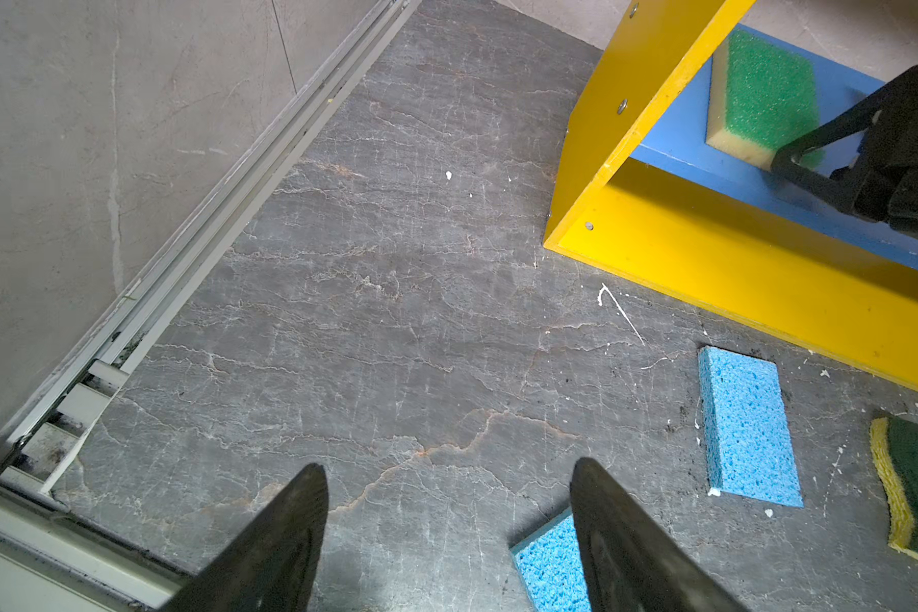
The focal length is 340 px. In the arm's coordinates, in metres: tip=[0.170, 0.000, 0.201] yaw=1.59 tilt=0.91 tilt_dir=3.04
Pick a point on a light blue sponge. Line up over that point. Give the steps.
Light blue sponge: at (749, 442)
Going straight down, the gripper lands at: (408, 470)
Error right in the image: about 0.305 m
Error up in the image: about 0.018 m
Image right, in the arm's axes = (cos(yaw), sin(yaw)) = (cos(1.59), sin(1.59)) = (-0.019, 1.000)
Image up, in the arm's axes = (-sin(yaw), cos(yaw)) = (-1.000, -0.019)
Move = error right * image right + error up * image up = 0.305 * (-0.019, 1.000) + 0.018 * (-1.000, -0.019) = (-0.024, 0.305) m
Goal = tip + move = (0.170, 0.000) + (-0.024, 0.305) = (0.146, 0.305) m
Length of the move = sqrt((-0.024)^2 + 0.305^2) = 0.306 m
Already lined up (within 0.02 m)? 0.306 >= 0.02, so no
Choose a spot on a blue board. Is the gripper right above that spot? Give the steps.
Blue board: at (674, 147)
Going straight down, the gripper lands at: (408, 470)
Error right in the image: about 0.173 m
Error up in the image: about 0.196 m
Image right, in the arm's axes = (cos(yaw), sin(yaw)) = (cos(1.59), sin(1.59)) = (-0.019, 1.000)
Image up, in the arm's axes = (-sin(yaw), cos(yaw)) = (-1.000, -0.019)
Move = error right * image right + error up * image up = 0.173 * (-0.019, 1.000) + 0.196 * (-1.000, -0.019) = (-0.199, 0.169) m
Goal = tip + move = (0.170, 0.000) + (-0.199, 0.169) = (-0.029, 0.169) m
Length of the move = sqrt((-0.199)^2 + 0.169^2) = 0.261 m
Lined up (within 0.02 m)? 0.261 >= 0.02, so no
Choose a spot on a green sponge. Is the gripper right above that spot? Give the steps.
Green sponge: at (763, 79)
Going straight down, the gripper lands at: (408, 470)
Error right in the image: about 0.247 m
Error up in the image: about 0.249 m
Image right, in the arm's axes = (cos(yaw), sin(yaw)) = (cos(1.59), sin(1.59)) = (-0.019, 1.000)
Image up, in the arm's axes = (-sin(yaw), cos(yaw)) = (-1.000, -0.019)
Move = error right * image right + error up * image up = 0.247 * (-0.019, 1.000) + 0.249 * (-1.000, -0.019) = (-0.254, 0.242) m
Goal = tip + move = (0.170, 0.000) + (-0.254, 0.242) = (-0.084, 0.242) m
Length of the move = sqrt((-0.254)^2 + 0.242^2) = 0.351 m
Lined up (within 0.02 m)? 0.351 >= 0.02, so no
